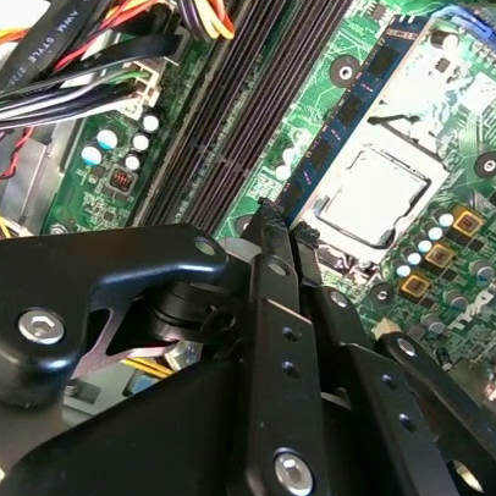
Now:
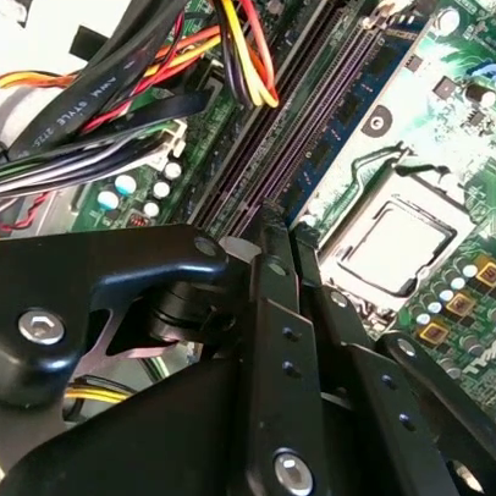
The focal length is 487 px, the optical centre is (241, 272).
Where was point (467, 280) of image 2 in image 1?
[445, 230]
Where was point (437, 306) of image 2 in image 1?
[417, 257]
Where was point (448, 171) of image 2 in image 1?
[419, 119]
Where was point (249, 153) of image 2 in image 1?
[223, 105]
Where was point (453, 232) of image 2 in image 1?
[428, 181]
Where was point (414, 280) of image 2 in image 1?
[392, 231]
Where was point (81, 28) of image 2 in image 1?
out of view
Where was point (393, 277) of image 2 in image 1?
[372, 228]
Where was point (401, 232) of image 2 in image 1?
[376, 181]
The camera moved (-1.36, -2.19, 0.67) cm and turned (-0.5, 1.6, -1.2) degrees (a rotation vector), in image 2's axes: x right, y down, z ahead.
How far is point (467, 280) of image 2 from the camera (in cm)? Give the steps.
In image 1: (445, 230)
Lens distortion: small
With the camera's turn undone = (445, 230) rotated by (0.5, -1.6, 1.2) degrees = (430, 230)
Parallax in y = 230 − 280 = -50 px
Pixels from centre = 230 − 272 = -42 px
Depth = (focal length × move down − pixels from centre × move ahead) / parallax = (487 × (-2.19) − (-42) × 0.67) / (-50) = (-1066.53 − (-28.14)) / (-50) = -1038.39 / (-50) = 20.8 cm
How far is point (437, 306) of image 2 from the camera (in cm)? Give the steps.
In image 1: (417, 257)
Lens distortion: small
With the camera's turn undone = (417, 257) rotated by (0.5, -1.6, 1.2) degrees = (402, 256)
Parallax in y = 256 − 306 = -50 px
Pixels from centre = 256 − 272 = -16 px
Depth = (focal length × move down − pixels from centre × move ahead) / parallax = (487 × (-2.19) − (-16) × 0.67) / (-50) = (-1066.53 − (-10.72)) / (-50) = -1055.81 / (-50) = 21.1 cm
